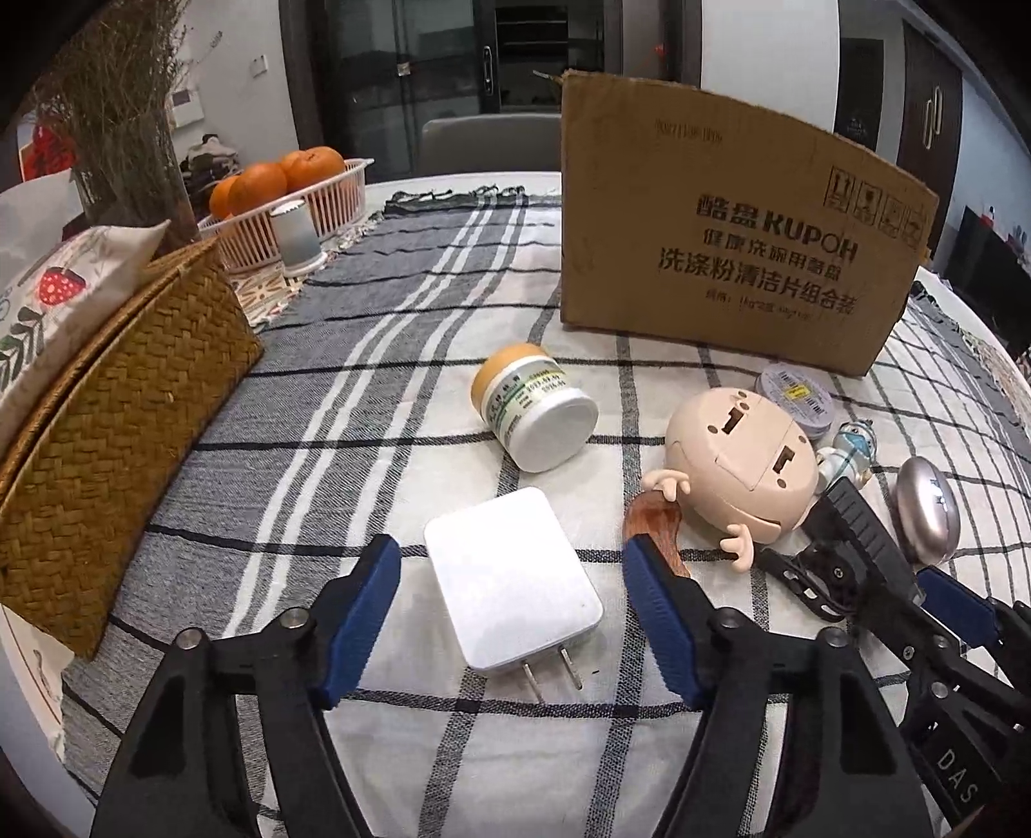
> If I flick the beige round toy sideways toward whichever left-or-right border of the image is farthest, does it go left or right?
left
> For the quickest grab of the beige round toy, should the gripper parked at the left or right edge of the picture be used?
right
